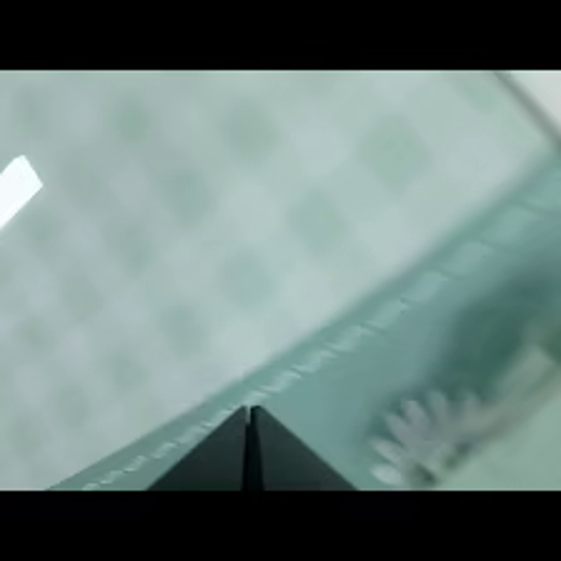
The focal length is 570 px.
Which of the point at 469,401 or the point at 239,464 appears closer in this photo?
the point at 239,464

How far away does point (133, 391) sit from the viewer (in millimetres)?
540

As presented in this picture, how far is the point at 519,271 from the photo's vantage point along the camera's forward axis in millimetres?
398

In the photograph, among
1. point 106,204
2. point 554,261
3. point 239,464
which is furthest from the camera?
point 106,204

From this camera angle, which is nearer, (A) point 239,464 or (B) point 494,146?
(A) point 239,464

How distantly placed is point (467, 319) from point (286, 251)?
0.147m

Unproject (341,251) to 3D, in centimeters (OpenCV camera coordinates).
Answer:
(7.7, -4.7, 44.9)

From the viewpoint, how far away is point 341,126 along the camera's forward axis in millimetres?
443

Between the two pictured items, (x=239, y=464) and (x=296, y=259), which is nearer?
(x=239, y=464)

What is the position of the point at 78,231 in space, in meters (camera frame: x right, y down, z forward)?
(-0.158, -0.077, 0.550)

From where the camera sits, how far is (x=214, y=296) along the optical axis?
1.635ft

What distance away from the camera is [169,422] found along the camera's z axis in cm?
52.6

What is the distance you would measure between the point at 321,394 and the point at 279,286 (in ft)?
0.309

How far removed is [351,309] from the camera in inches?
17.68

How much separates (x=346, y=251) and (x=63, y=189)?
0.281 metres

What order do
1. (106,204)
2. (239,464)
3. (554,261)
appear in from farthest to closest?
(106,204)
(554,261)
(239,464)

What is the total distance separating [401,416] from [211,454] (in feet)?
1.040

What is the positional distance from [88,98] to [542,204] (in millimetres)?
383

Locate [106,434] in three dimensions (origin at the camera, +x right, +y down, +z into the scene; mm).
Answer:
(-132, 119, 554)

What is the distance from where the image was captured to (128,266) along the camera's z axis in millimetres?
531

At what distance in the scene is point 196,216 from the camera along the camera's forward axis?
49.8 cm

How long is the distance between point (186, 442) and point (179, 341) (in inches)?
3.56

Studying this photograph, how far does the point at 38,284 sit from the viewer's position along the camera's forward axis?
0.575m
